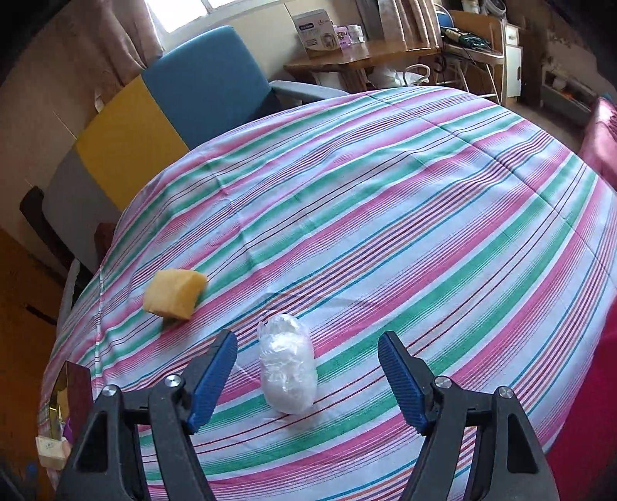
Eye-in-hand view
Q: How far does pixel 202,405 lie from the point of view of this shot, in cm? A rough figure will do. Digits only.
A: 7
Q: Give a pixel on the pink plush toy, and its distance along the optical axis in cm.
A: not in frame
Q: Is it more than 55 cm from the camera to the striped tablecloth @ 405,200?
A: nope
